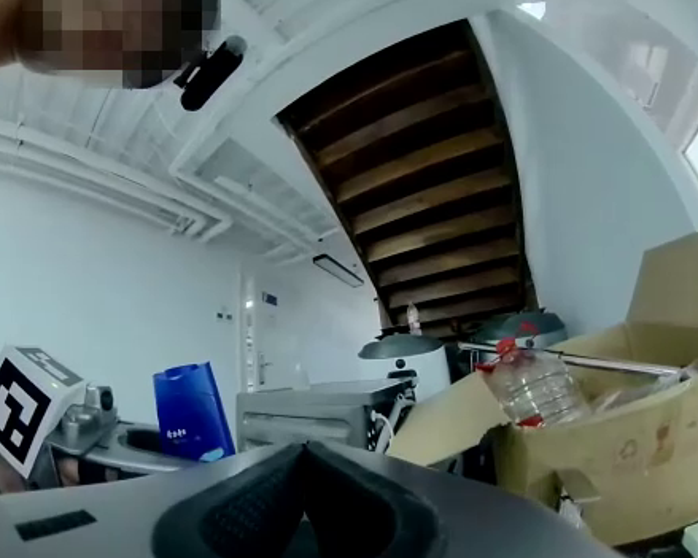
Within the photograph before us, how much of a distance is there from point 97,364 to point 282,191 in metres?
2.153

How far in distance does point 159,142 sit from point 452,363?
114.84 inches

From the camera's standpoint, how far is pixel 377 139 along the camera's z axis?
1.472 metres

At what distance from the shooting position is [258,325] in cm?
248.3

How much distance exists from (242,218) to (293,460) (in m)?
2.599

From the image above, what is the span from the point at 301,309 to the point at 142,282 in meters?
2.025

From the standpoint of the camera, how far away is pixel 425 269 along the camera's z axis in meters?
2.062

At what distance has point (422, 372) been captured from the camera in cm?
119.9

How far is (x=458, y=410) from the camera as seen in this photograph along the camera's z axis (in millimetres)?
470

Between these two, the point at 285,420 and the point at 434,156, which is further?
the point at 434,156

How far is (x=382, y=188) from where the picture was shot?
5.701 ft

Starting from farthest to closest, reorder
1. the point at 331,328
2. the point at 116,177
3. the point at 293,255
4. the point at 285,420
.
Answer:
the point at 331,328 > the point at 293,255 > the point at 116,177 > the point at 285,420

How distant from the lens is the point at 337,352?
3.709 m

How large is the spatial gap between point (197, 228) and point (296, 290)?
63.19 inches

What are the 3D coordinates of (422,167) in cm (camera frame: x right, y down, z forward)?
(48.5, -73.3, 154.5)

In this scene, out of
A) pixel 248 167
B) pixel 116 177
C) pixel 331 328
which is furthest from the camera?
pixel 331 328

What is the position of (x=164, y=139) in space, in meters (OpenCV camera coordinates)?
(-1.315, -1.122, 1.401)

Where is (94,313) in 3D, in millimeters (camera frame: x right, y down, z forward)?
(-1791, 168, 1132)

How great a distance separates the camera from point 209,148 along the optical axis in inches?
55.28

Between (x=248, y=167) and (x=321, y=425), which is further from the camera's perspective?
(x=248, y=167)

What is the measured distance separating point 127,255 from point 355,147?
6.271 feet

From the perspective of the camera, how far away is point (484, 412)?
38.3cm
